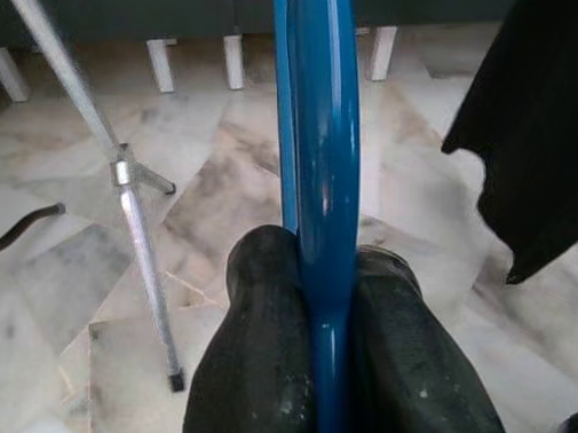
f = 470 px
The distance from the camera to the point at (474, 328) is 85 centimeters.
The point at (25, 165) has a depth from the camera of 108 centimeters.
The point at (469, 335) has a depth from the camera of 84 centimeters.
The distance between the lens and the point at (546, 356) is 82 centimeters.
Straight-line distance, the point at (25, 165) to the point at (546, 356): 117 centimeters.
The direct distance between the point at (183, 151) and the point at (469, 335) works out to 75 centimeters.
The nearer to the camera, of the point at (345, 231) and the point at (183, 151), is the point at (345, 231).
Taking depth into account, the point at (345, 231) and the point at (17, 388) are 87 centimeters apart.
